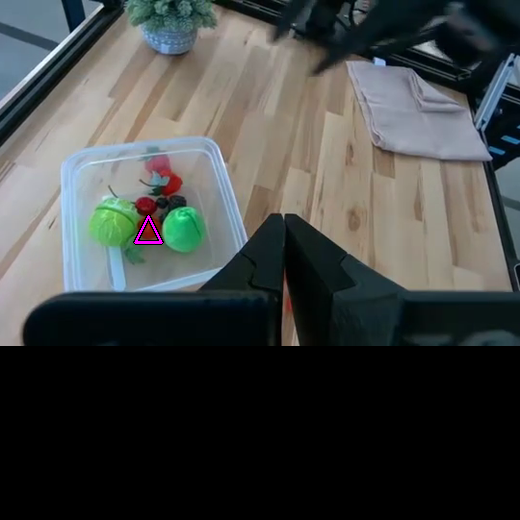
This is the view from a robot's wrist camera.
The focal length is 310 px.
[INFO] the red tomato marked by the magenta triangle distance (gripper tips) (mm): 283
